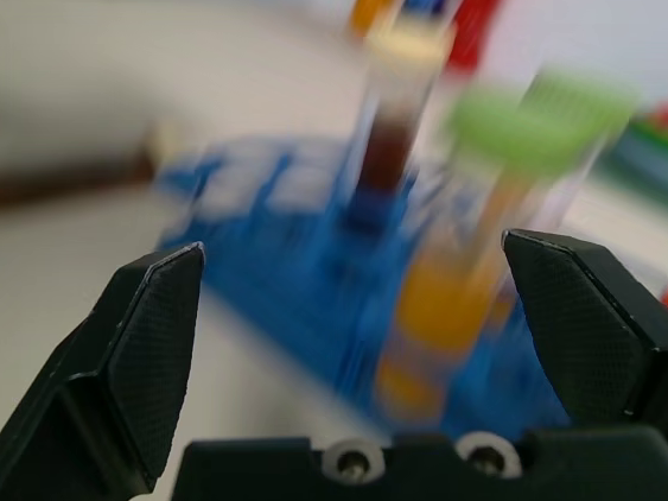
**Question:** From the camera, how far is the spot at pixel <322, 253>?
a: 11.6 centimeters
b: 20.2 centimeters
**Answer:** b

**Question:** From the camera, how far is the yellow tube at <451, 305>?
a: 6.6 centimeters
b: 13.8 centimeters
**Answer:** b

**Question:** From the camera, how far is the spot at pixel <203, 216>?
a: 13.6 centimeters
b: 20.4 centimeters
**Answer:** b

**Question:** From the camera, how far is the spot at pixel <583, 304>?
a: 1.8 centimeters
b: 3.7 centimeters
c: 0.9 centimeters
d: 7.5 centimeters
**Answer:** d

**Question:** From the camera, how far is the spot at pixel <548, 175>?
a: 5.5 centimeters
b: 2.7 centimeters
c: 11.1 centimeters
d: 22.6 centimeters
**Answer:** c

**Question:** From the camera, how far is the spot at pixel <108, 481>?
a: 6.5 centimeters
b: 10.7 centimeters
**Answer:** a

